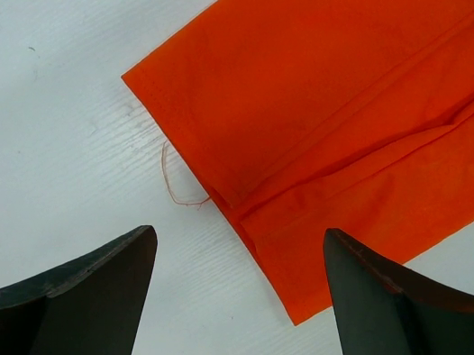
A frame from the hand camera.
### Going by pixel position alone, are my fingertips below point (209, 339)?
no

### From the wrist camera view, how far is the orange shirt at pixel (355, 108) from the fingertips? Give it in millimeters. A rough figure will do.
158

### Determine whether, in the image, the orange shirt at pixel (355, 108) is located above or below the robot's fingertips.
above

